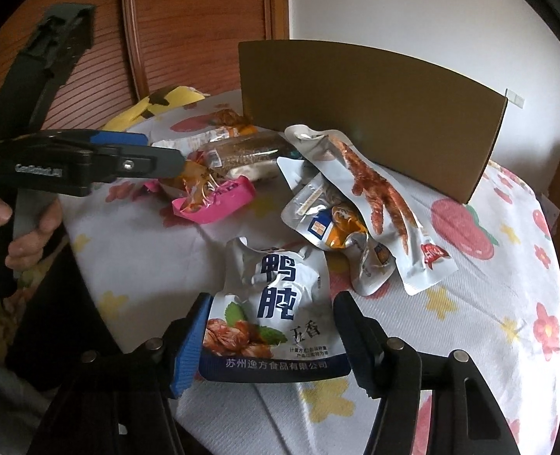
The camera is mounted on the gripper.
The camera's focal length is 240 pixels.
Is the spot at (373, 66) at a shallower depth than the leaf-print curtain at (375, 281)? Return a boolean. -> No leaf-print curtain in view, so I can't say.
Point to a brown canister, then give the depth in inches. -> I can't see the brown canister here.
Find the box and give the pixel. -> (369, 114)
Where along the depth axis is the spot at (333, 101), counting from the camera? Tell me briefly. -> Maybe 8.8 inches.
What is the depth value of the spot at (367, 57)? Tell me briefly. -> 6.7 inches, roughly.
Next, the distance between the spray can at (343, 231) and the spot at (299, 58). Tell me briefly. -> There isn't a spray can in this view.
